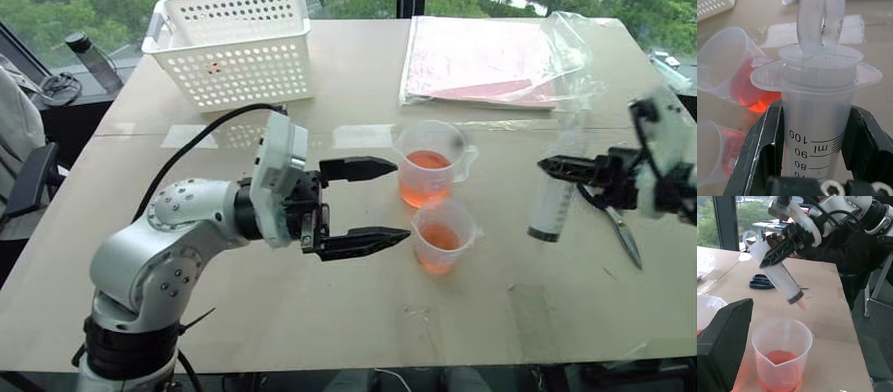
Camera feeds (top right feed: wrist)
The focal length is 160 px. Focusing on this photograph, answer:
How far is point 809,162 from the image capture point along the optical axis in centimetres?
8.0

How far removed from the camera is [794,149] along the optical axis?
0.080 m

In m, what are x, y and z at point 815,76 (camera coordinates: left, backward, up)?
(-0.008, -0.061, 0.008)

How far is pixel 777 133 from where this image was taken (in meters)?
0.065

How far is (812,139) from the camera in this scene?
2.86 inches

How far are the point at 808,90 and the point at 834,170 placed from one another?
0.184 ft

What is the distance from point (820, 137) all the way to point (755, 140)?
2.8 cm

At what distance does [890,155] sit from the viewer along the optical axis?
0.058m

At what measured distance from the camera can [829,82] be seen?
61 mm

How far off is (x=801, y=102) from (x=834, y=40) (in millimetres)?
29

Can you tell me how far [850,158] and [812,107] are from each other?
33mm

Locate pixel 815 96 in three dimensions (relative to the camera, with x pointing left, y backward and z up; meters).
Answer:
(-0.008, -0.064, 0.001)

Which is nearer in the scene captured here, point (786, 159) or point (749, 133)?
point (749, 133)

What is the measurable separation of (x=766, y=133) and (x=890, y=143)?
48mm

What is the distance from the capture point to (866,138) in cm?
6.4

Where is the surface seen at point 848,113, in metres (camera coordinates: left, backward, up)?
(-0.025, -0.073, -0.007)

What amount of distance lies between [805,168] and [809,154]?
0.43 inches

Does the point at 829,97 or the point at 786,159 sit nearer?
the point at 829,97

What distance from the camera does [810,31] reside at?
6.3 cm

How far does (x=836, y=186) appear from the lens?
0.173ft

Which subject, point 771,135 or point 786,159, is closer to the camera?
point 771,135
